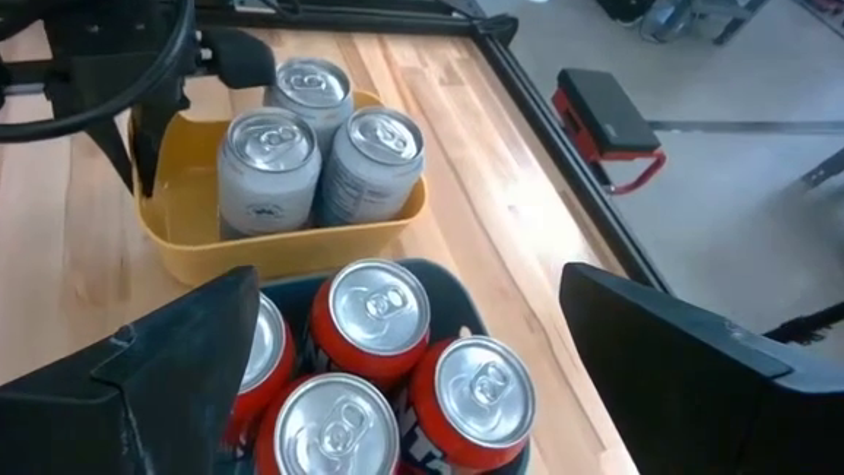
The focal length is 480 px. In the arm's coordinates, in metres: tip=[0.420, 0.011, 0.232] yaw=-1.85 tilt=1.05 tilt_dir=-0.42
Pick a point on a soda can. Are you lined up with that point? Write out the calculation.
Soda can: at (329, 433)
Spot straight below the gripper: (336, 426)
Offset right in the picture ~ -0.002 m
Offset up in the picture ~ -0.003 m
Picture right, in the arm's axes = (cos(yaw), sin(yaw)) = (cos(-1.85), sin(-1.85)) = (-0.276, -0.961)
Picture up, in the arm's axes = (-sin(yaw), cos(yaw)) = (0.961, -0.276)
Move = offset right * picture right + offset up * picture up = -0.002 * (-0.276, -0.961) + (-0.003) * (0.961, -0.276) = (-0.002, 0.003) m
Target = tip + move = (0.420, 0.011) + (-0.002, 0.003) = (0.418, 0.014) m
Length of the move = sqrt((-0.002)**2 + 0.003**2) = 0.004 m
Lined up (within 0.02 m)? 0.004 < 0.02, so yes
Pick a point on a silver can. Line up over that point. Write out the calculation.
Silver can: at (267, 152)
Spot straight below the gripper: (336, 426)
Offset right in the picture ~ -0.050 m
Offset up in the picture ~ 0.153 m
Picture right, in the arm's axes = (cos(yaw), sin(yaw)) = (cos(-1.85), sin(-1.85)) = (-0.276, -0.961)
Picture up, in the arm's axes = (-sin(yaw), cos(yaw)) = (0.961, -0.276)
Move = offset right * picture right + offset up * picture up = -0.050 * (-0.276, -0.961) + 0.153 * (0.961, -0.276) = (0.161, 0.006) m
Target = tip + move = (0.420, 0.011) + (0.161, 0.006) = (0.581, 0.017) m
Length of the move = sqrt(0.161**2 + 0.006**2) = 0.161 m
Lined up before moving (within 0.02 m)? 0.161 >= 0.02, so no
